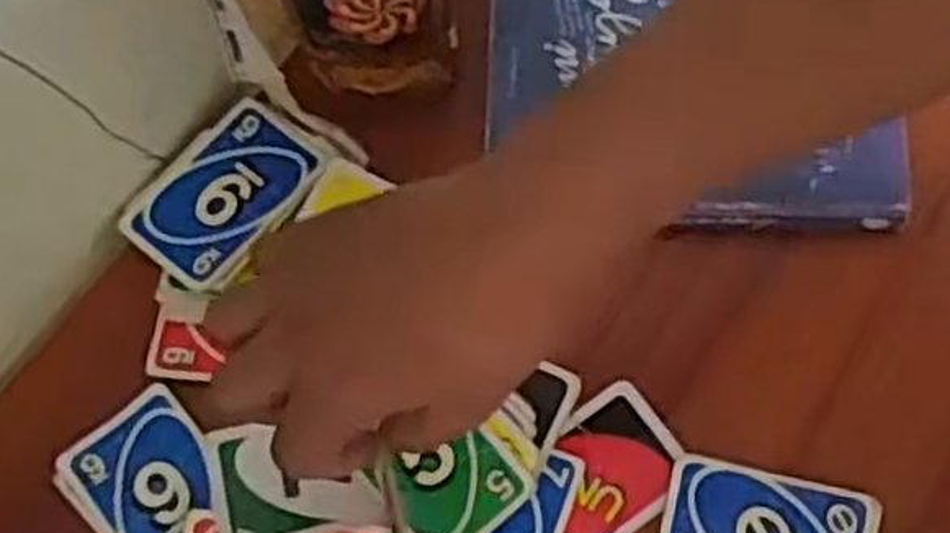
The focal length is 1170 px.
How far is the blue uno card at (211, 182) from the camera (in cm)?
53.3
